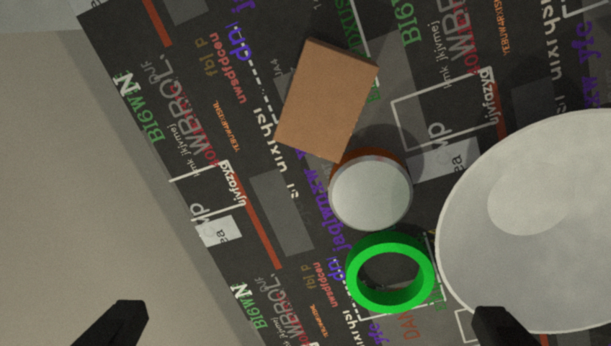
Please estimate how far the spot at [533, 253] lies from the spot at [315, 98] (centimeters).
about 29.4 cm
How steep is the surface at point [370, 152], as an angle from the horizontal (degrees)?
about 89 degrees
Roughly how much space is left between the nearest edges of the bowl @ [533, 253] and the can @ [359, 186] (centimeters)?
about 3.9 cm
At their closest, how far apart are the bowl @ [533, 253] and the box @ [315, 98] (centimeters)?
about 9.9 cm
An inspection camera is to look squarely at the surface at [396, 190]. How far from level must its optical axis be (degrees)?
about 90 degrees
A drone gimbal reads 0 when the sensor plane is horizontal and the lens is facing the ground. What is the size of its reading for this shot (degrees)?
about 23 degrees
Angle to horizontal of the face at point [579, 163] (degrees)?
about 44 degrees
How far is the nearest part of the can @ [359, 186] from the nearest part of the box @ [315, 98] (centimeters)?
about 0.8 cm
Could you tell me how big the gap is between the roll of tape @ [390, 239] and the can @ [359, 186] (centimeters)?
about 2.2 cm
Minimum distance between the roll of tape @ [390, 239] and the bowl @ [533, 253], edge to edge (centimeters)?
about 3.7 cm
